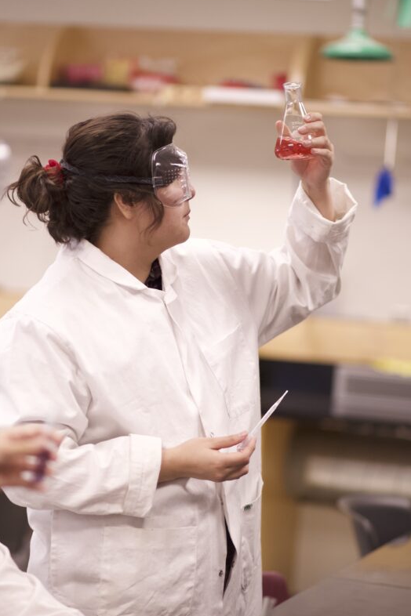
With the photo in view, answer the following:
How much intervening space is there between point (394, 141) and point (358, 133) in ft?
0.65

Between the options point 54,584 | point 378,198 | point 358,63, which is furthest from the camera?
point 358,63

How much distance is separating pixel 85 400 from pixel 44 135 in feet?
13.4

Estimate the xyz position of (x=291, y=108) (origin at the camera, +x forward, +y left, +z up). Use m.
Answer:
(2.08, -0.18, 0.42)

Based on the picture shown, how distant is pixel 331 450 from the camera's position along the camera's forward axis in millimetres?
4793

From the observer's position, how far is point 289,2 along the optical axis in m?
5.46

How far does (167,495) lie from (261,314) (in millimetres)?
546

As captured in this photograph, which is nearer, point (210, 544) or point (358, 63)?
point (210, 544)

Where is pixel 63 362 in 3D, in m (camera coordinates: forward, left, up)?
(1.88, 0.27, -0.10)

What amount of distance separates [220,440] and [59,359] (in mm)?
335

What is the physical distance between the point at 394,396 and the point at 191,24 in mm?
2405

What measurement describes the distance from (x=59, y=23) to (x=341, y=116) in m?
1.72

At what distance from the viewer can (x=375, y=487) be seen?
184 inches

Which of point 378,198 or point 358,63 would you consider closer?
point 378,198

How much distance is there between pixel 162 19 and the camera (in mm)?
5607

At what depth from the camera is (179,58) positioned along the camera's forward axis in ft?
18.2

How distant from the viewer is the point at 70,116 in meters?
5.73

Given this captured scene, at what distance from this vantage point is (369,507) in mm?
3196

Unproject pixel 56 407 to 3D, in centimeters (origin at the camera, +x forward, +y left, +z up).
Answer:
(184, 27, -18)

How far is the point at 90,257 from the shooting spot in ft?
6.62

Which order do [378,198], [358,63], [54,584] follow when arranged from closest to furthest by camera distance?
[54,584] < [378,198] < [358,63]

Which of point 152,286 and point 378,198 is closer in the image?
point 152,286

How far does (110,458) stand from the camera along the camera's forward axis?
184 centimetres
